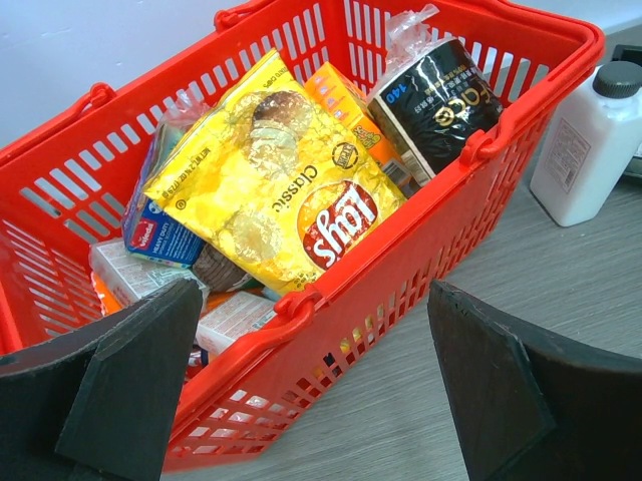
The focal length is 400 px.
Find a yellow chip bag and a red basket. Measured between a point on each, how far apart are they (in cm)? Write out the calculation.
Yellow chip bag: at (281, 180), depth ≈ 35.6 cm
Red basket: at (421, 210), depth ≈ 23.2 cm
Difference in the image plane ≈ 10.2 cm
Depth difference = 35.6 − 23.2 = 12.4 cm
Straight-line distance = √(difference in the image plane² + depth difference²) = √(10.2² + 12.4²) = 16.1 cm
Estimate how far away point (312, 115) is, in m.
0.352
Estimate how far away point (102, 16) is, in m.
0.490
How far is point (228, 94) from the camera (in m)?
0.342
